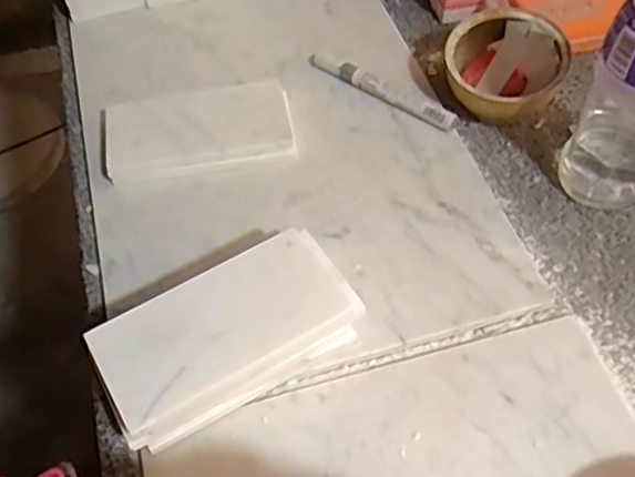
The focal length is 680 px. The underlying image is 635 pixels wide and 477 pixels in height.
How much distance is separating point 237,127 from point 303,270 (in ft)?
0.581

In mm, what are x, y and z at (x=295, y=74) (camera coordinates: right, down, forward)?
(-20, -150, 626)

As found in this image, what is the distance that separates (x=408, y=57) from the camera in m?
0.630

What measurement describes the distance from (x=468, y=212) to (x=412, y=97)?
12.5cm

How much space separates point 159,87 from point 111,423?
30.0 cm

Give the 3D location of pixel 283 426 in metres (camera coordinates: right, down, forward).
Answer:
(-0.022, 0.119, 0.434)

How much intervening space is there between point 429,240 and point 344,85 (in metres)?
0.177

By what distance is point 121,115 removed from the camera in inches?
22.51

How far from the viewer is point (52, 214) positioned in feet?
5.340

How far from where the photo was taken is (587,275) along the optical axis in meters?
0.507

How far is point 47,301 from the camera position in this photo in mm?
1499

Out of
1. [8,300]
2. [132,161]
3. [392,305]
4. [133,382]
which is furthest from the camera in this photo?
[8,300]

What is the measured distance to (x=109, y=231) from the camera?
52.8 centimetres

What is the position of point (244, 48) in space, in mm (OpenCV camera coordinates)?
(-68, -177, 634)

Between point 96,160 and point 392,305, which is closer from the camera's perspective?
point 392,305

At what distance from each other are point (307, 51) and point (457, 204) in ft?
0.723

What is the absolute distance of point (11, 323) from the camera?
1475 mm

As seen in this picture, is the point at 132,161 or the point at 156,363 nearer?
the point at 156,363

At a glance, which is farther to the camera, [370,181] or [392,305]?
[370,181]

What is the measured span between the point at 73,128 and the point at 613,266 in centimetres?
46.3

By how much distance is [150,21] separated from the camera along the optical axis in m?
0.690

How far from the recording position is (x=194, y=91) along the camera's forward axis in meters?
0.592

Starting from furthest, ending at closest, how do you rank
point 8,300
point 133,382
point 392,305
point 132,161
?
point 8,300 → point 132,161 → point 392,305 → point 133,382
